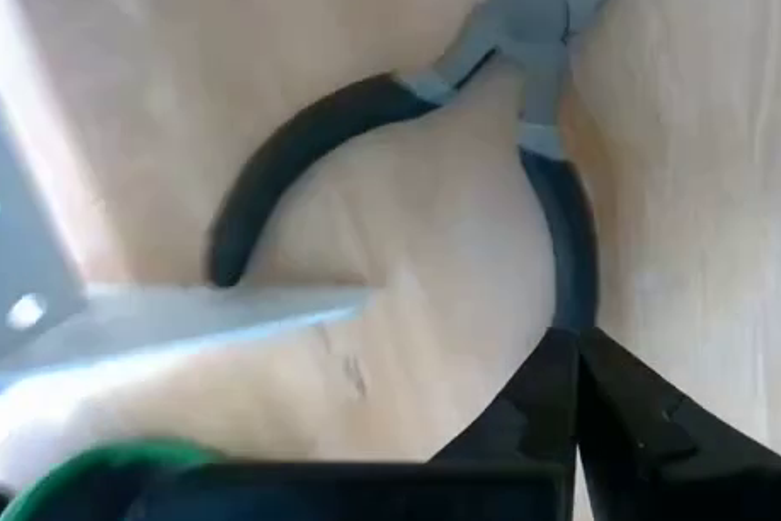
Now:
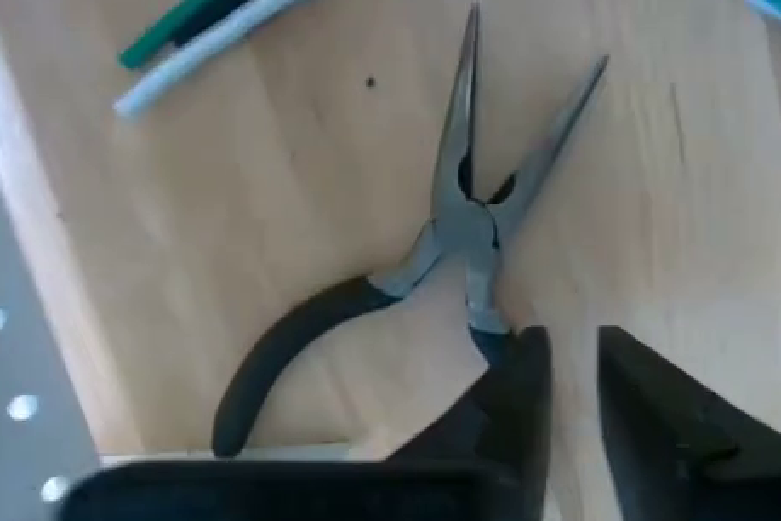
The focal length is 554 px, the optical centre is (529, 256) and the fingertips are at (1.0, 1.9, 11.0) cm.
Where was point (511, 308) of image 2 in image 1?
[574, 127]
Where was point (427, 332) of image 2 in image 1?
[468, 147]
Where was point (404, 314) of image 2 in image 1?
[440, 121]
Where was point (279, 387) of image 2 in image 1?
[283, 208]
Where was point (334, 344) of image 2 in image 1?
[350, 157]
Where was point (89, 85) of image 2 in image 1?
out of view
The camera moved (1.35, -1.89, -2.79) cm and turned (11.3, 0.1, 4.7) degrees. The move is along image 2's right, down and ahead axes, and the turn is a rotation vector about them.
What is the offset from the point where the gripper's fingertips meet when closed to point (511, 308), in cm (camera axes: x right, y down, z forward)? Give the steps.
In image 1: (574, 127)
Lens distortion: small
With the camera's turn undone = (574, 127) rotated by (-11.3, -0.1, -4.7) degrees = (566, 235)
Shift in y = 235 - 308 = -73 px
Pixels from centre = 235 - 256 = -21 px
Depth = (focal length * move down - pixels from centre * move ahead) / shift = (554 * (-1.89) - (-21) * (-2.79)) / (-73) = (-1047.06 - 58.59) / (-73) = -1105.65 / (-73) = 15.1 cm
Right of the camera = (x - centre x) * depth / focal length = (511 - 529) * 15.1 / 554 = -0.5 cm
Down from the camera = (y - centre y) * depth / focal length = (308 - 256) * 15.1 / 554 = 1.4 cm
From the fingertips = (right, down, depth) - fingertips = (-0.5, 1.4, 15.1) - (1.0, 1.9, 11.0) = (-1.5, -0.5, 4.1) cm
Between the fingers? no
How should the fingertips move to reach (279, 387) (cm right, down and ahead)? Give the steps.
In image 1: (283, 208)
Lens distortion: small
With the camera's turn undone = (283, 208) rotated by (-11.3, -0.1, -4.7) degrees = (282, 338)
Shift in y = 338 - 387 = -49 px
Pixels from centre = 338 - 256 = 82 px
Depth = (focal length * move down - pixels from centre * move ahead) / shift = (554 * (-1.89) - 82 * (-2.79)) / (-49) = (-1047.06 - (-228.78)) / (-49) = -818.28 / (-49) = 16.7 cm
Right of the camera = (x - centre x) * depth / focal length = (279 - 529) * 16.7 / 554 = -7.5 cm
Down from the camera = (y - centre y) * depth / focal length = (387 - 256) * 16.7 / 554 = 3.9 cm
From the fingertips = (right, down, depth) - fingertips = (-7.5, 3.9, 16.7) - (1.0, 1.9, 11.0) = (-8.5, 2.0, 5.7) cm
Between the fingers? no
